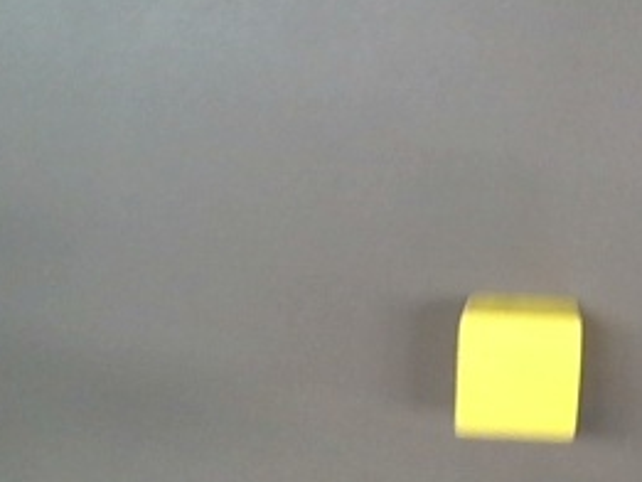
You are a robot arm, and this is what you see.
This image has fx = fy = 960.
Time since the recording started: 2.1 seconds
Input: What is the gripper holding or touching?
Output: Nothing that can be seen
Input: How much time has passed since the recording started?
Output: 2.1 seconds
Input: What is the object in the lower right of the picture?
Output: A yellow block
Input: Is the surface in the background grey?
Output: Yes, the surface is grey.
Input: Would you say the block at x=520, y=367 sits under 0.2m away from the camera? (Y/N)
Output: N
